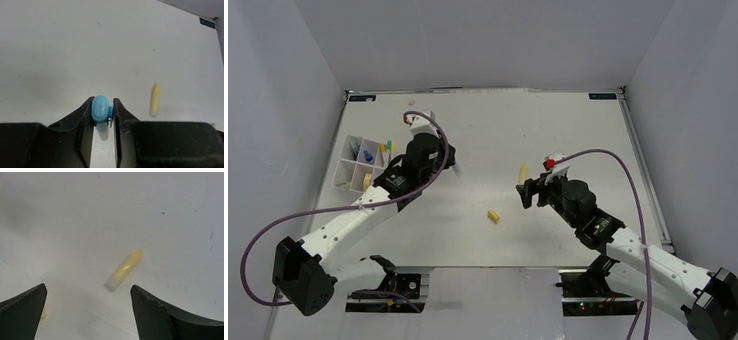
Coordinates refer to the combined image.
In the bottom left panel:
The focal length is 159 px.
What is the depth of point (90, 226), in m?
0.365
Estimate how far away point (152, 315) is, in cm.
9.6
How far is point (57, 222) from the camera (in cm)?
37.7
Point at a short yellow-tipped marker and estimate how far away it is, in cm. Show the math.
Position in the image: (123, 270)
Endpoints: (108, 288), (140, 249)
Size in pixels = sqrt((140 - 108)**2 + (288 - 249)**2) = 50 px
Actual size ~ 10.5 cm
Distance = focal length * actual size / size in pixels = 159 * 10.5 / 50 = 33.4 cm
